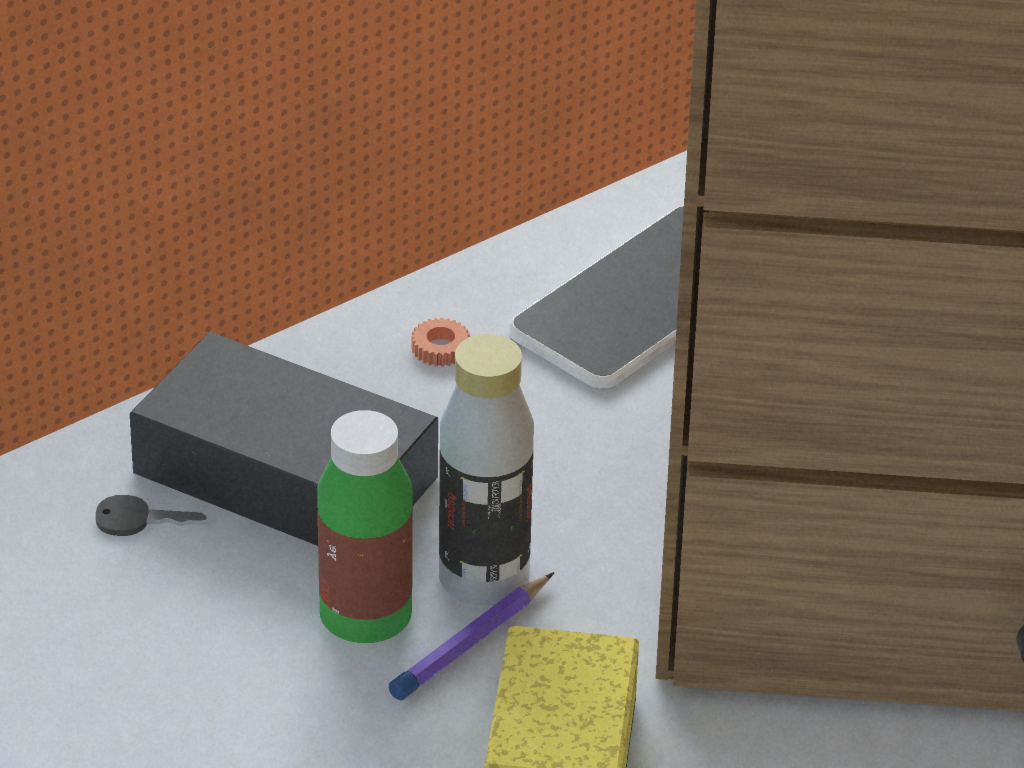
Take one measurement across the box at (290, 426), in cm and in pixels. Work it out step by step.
Physical span: about 8.0 cm
Endpoints: (255, 520), (311, 370)
Apparent span = sqrt((311 - 255)^2 + (520 - 370)^2) = 160 px
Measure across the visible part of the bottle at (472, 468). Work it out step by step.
Physical span: about 4.2 cm
Endpoints: (440, 468), (532, 470)
Apparent span = sqrt((532 - 440)^2 + (470 - 468)^2) = 92 px
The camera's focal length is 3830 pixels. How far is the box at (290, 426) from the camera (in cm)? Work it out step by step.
Depth = focal length * physical span / apparent span = 3830 * 8.0 / 160 = 191.5 cm
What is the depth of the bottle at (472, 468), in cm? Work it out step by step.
Depth = focal length * physical span / apparent span = 3830 * 4.2 / 92 = 174.8 cm
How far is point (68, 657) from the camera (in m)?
1.76
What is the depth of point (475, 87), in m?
2.48
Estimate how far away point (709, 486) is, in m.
1.66
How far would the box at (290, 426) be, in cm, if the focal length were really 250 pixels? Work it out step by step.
Depth = focal length * physical span / apparent span = 250 * 8.0 / 160 = 12.5 cm
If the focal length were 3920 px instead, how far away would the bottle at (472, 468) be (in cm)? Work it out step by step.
Depth = focal length * physical span / apparent span = 3920 * 4.2 / 92 = 179.0 cm
